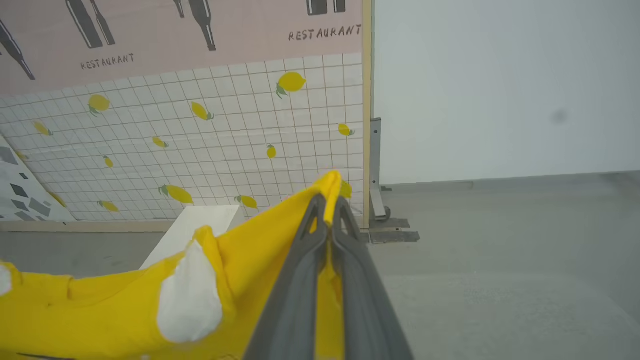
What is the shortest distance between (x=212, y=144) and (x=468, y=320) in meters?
0.743

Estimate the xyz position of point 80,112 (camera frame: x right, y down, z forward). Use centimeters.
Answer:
(-73.0, -20.2, 71.2)

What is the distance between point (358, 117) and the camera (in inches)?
26.59

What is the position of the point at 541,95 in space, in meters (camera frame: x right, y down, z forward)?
(0.721, -0.273, 0.786)

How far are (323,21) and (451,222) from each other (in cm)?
78.5

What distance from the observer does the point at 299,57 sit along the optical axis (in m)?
0.600

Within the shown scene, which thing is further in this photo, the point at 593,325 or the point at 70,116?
the point at 70,116

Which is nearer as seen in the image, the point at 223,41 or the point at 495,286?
the point at 495,286

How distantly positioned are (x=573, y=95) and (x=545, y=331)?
870 mm

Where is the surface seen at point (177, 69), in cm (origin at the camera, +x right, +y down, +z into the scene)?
(-37.5, -28.6, 63.1)

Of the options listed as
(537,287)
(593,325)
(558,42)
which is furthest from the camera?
(558,42)

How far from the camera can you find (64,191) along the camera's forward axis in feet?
2.978

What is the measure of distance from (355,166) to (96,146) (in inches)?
33.34

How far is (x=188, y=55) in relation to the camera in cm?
61.1

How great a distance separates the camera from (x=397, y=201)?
1.015m

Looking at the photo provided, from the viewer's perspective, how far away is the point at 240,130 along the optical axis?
72.2 centimetres

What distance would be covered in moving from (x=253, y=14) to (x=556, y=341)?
0.770m

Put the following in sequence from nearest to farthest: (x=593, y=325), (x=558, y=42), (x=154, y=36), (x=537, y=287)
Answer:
1. (x=593, y=325)
2. (x=537, y=287)
3. (x=154, y=36)
4. (x=558, y=42)

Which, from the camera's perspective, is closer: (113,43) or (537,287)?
(537,287)

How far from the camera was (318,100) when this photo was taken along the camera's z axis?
25.80 inches

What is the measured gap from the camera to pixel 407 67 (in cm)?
76.4

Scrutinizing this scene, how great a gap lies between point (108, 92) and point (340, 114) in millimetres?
660

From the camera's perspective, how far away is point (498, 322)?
0.999 ft
